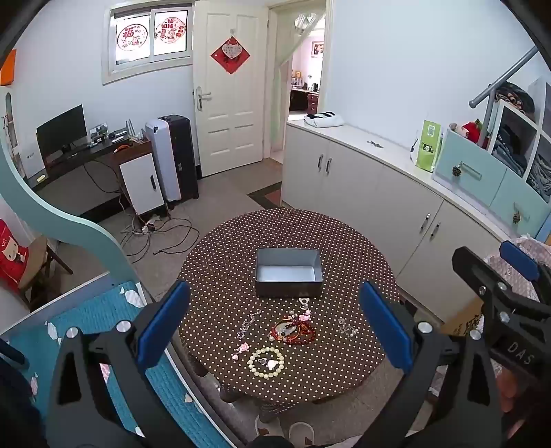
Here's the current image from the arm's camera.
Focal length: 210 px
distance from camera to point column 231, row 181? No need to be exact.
Estimated at 221 centimetres.
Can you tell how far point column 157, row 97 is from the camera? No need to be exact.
I'd estimate 148 centimetres.
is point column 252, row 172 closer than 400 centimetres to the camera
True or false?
True.
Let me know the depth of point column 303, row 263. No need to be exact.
Point column 303, row 263 sits about 52 centimetres away.
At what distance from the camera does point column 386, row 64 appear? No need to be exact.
Its depth is about 101 centimetres.
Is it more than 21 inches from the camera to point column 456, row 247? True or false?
True.
